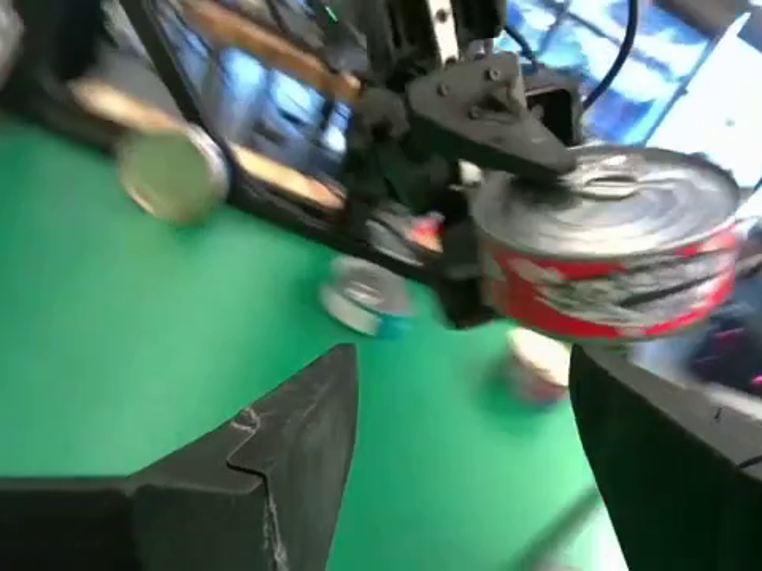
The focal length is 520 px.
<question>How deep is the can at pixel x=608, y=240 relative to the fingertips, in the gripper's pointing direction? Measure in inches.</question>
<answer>about 2.4 in</answer>
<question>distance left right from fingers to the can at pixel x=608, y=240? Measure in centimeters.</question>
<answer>right 4.6 cm</answer>
